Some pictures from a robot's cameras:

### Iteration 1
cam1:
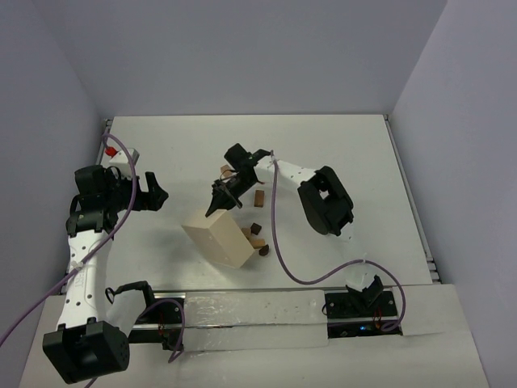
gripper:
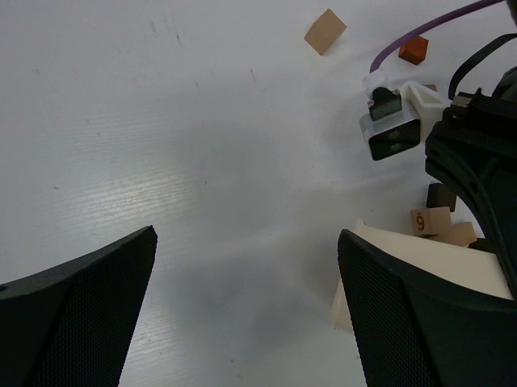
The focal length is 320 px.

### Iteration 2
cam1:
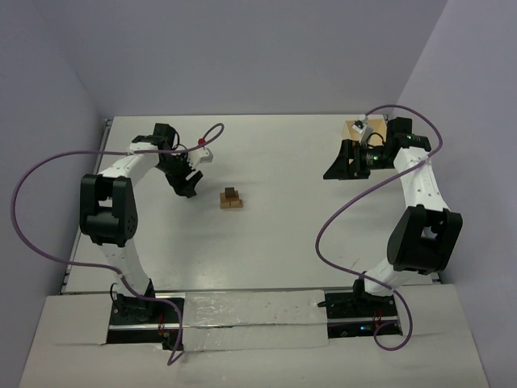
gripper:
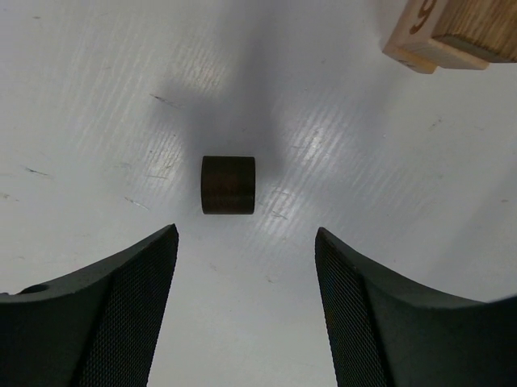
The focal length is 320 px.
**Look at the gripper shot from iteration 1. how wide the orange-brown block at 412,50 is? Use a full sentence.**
Measured across, the orange-brown block at 412,50 comes to 3 centimeters.

